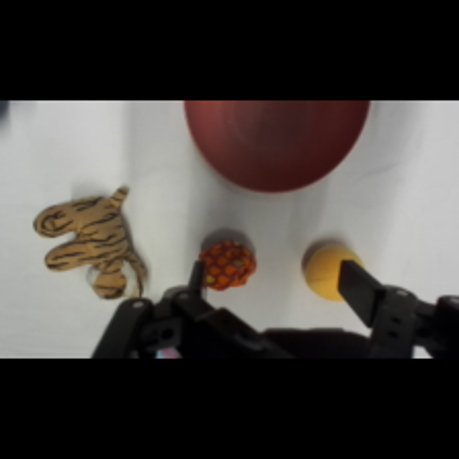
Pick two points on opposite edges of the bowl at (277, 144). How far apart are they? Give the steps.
Real size: about 15.6 cm
Edge pixels: (197, 146), (351, 146)
Size in pixels = 351 - 197 = 154 px
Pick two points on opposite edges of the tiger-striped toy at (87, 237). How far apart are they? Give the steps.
Real size: about 11.3 cm
Edge pixels: (78, 199), (101, 295)
Size in pixels = sqrt((101 - 78)^2 + (295 - 199)^2) = 99 px
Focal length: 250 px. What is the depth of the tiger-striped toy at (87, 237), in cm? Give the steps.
Distance = focal length * real size / size in pixels = 250 * 11.3 / 99 = 28.5 cm
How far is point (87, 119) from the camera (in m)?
0.29
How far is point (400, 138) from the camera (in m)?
0.30
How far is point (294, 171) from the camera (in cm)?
28.0
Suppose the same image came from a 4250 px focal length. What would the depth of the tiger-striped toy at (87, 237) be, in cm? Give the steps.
Distance = focal length * real size / size in pixels = 4250 * 11.3 / 99 = 485.1 cm
